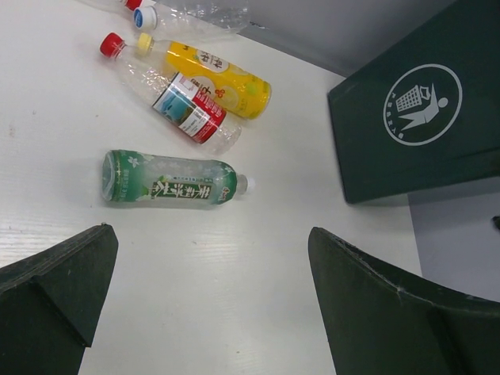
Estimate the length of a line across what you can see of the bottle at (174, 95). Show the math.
Real size: about 22.4 cm
Opposite edges: (104, 40), (234, 142)
Apparent size = sqrt((234 - 104)^2 + (142 - 40)^2) = 165 px
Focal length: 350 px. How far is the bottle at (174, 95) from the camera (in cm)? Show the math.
Distance from the camera = focal length * real size / apparent size = 350 * 22.4 / 165 = 47.5 cm
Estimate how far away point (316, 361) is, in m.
0.569
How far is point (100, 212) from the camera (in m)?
0.436
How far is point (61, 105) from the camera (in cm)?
44.2
